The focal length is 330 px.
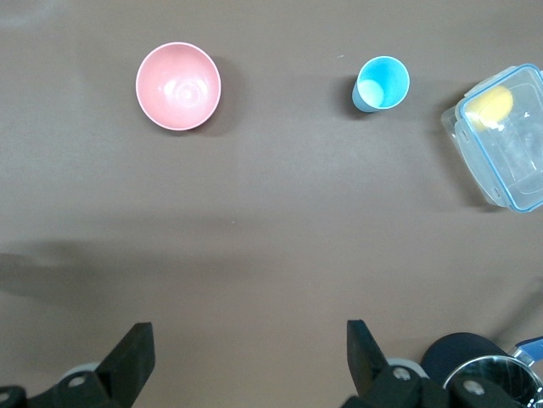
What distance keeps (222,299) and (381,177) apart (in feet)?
1.168

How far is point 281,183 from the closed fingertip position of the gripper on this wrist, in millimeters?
421

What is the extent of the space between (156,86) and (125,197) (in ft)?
0.654

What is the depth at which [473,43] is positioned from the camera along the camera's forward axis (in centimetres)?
54.5

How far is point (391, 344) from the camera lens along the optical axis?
1.964 ft

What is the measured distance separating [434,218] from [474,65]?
0.267 metres

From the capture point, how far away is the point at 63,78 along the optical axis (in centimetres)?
56.2

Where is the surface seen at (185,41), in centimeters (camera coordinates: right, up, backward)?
(-15.0, 27.8, -55.2)

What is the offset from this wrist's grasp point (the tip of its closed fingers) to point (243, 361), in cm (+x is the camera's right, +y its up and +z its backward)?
(-4.6, -23.0, -44.2)

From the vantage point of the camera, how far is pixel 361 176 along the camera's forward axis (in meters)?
0.570

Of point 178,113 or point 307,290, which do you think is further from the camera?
point 307,290

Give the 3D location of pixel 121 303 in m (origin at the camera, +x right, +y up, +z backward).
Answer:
(-0.279, -0.179, -0.599)

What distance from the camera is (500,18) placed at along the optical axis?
21.25 inches

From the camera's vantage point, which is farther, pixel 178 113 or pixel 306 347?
pixel 306 347

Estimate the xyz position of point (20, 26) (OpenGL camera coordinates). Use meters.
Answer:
(-0.429, 0.303, -0.554)

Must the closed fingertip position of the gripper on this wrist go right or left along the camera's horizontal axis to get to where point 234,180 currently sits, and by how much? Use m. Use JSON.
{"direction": "left", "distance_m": 0.057}

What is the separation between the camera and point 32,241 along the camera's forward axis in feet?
1.938

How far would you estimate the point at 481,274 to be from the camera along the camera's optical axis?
0.583 meters

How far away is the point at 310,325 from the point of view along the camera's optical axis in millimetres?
597

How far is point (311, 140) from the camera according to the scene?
565 mm

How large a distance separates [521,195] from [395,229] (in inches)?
7.58

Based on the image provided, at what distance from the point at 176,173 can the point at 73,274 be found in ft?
0.880

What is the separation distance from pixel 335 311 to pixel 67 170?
0.541 metres

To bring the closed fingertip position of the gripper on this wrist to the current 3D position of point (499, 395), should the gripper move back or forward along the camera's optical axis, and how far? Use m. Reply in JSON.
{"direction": "back", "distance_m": 0.072}

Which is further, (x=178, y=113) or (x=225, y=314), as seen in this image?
(x=225, y=314)
